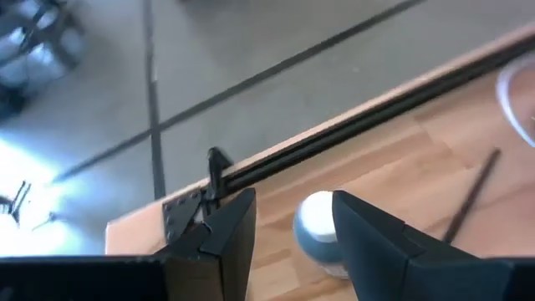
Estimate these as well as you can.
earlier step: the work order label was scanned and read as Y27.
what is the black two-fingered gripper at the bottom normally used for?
it's used for grasping and holding objects so they can be picked up and moved.
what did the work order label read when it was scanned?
it read Y27.
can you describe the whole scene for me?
the camera looks past two black gripper fingers at a wooden tabletop, with a rounded white and blue-grey object sitting between them. a black rail with a bracket runs along the table's edge, and there's a thin dark stick-like thing and a pale cable on the right. beyond the table is a grey floor with dark lines and a bright patch on the left.
What distance separates the point at pixel (322, 227) from the camera, in inches? Roughly is fine. Format: JSON
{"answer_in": 8}
Does the end effector need a leftward or rightward shift to align with the point at pixel (322, 227)? Format: JSON
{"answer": "right"}
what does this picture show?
a black gripper over a wooden table with a rounded white and blue-grey object between its fingers and a grey floor in the background.
image from the wrist: is it up or down to get on the point at pixel (322, 227)
Format: JSON
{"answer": "down"}
